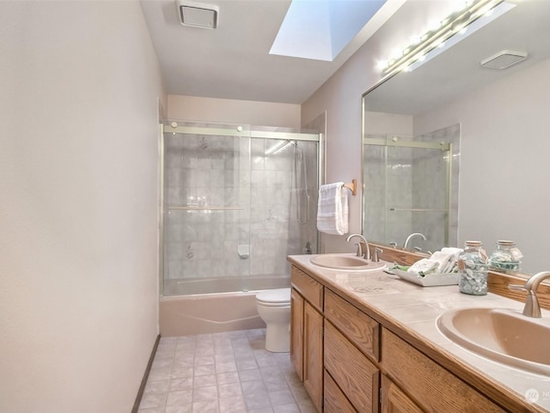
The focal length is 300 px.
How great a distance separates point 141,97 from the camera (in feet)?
6.47

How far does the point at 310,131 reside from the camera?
10.6 ft

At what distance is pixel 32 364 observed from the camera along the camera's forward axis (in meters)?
0.72

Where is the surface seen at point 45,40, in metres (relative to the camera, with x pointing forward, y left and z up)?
(0.79, 0.57, 0.42)

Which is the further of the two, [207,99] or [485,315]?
[207,99]

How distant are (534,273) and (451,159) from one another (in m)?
0.63

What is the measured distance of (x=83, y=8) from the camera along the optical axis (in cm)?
100

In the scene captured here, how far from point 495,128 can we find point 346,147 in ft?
4.41

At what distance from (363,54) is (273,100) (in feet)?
5.15

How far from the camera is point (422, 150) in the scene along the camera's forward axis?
1.70 meters

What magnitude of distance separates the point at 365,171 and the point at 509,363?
170 cm

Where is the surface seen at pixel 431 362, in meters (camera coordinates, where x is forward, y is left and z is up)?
(0.77, -0.41, -0.40)

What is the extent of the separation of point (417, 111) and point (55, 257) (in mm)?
1794

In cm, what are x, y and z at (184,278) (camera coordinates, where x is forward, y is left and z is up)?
(330, 97, -77)

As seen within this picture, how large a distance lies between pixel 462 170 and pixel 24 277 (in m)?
1.65

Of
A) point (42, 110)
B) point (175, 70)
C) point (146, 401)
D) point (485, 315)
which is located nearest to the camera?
point (42, 110)

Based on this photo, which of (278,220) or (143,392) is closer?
(143,392)

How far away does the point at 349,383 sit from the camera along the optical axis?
122 cm

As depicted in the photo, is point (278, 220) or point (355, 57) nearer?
point (355, 57)

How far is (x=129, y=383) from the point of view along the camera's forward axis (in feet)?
5.33

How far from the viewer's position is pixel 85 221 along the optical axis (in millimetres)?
1025

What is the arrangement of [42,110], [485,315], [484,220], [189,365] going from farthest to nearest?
1. [189,365]
2. [484,220]
3. [485,315]
4. [42,110]

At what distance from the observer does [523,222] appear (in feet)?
3.71
